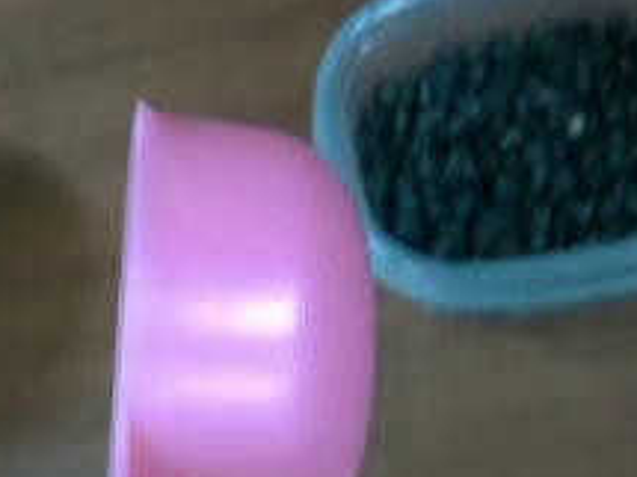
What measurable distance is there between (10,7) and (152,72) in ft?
0.29

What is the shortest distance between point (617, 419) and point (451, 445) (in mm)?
56

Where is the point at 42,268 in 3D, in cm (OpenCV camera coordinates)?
(-11.8, 1.2, 40.0)

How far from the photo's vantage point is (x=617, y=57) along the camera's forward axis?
357 mm

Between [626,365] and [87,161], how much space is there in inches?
9.12

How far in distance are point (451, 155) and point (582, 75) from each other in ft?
0.17

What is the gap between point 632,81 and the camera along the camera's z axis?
352 millimetres

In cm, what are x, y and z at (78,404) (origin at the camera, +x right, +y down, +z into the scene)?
(-9.6, 6.6, 37.2)

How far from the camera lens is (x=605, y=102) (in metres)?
0.35

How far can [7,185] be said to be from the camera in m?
0.42

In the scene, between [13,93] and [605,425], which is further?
[13,93]

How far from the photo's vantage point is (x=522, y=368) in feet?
1.19

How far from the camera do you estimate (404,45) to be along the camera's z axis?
14.00 inches

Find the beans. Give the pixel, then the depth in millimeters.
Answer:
(567, 131), 340 millimeters

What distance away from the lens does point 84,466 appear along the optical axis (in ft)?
1.18

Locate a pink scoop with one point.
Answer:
[238, 371]

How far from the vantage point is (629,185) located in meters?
0.34
